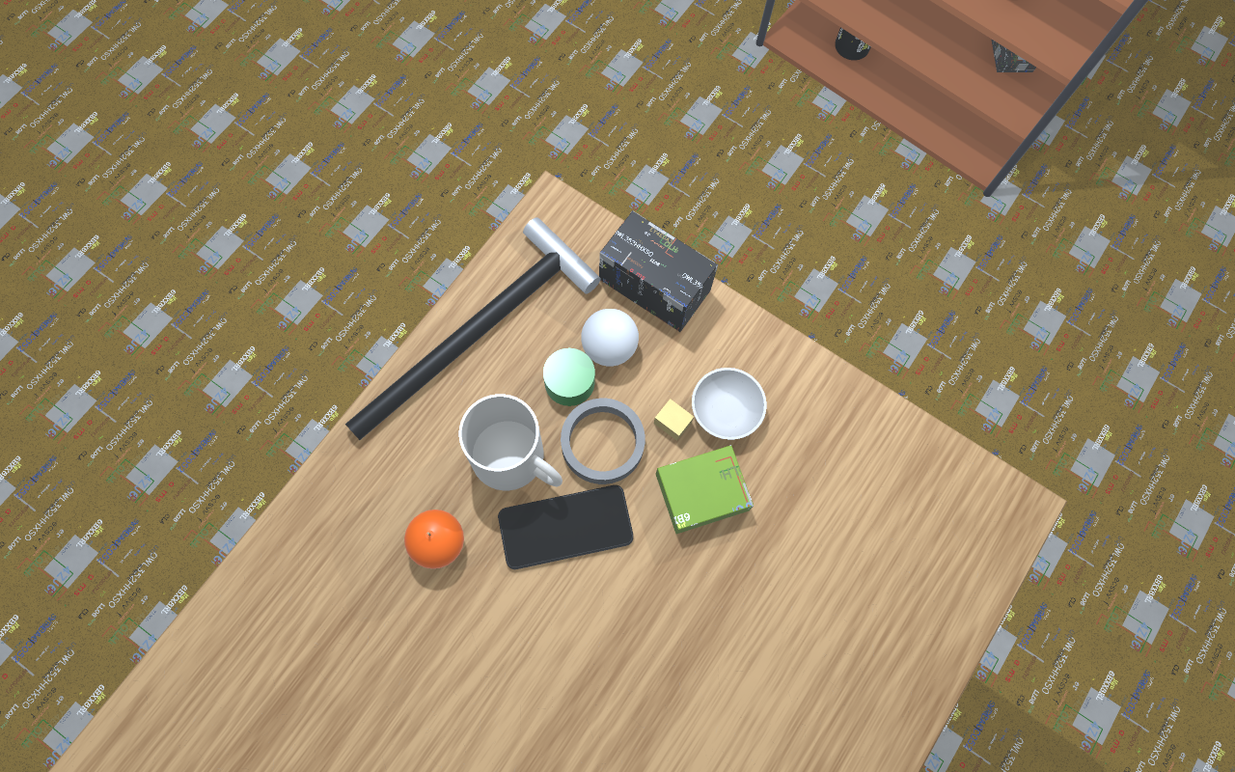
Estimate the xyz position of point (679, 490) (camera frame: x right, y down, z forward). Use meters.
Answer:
(0.069, 0.115, 1.030)

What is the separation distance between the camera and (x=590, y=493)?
1.051m

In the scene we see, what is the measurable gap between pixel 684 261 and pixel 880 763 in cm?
58.0

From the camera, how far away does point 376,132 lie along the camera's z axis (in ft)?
6.605

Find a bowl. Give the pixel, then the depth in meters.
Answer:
(728, 403), 1.092 meters

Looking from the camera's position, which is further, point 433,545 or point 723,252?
point 723,252

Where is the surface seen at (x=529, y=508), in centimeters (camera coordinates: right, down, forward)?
(-9.9, 13.6, 104.4)

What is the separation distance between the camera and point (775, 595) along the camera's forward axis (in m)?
1.029

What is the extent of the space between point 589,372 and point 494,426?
126 millimetres

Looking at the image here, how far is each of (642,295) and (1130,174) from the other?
4.833ft

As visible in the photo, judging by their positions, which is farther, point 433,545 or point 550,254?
point 550,254

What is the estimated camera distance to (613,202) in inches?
77.80

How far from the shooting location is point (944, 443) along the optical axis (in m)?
1.088

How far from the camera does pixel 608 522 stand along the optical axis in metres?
1.041

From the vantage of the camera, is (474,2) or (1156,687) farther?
(474,2)

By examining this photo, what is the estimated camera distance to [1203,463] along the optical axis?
1832 mm

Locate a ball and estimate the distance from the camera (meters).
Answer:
(610, 337), 1.049 meters

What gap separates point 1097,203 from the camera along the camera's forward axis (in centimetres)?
200.5

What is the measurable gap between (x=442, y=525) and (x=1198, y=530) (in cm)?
153.3
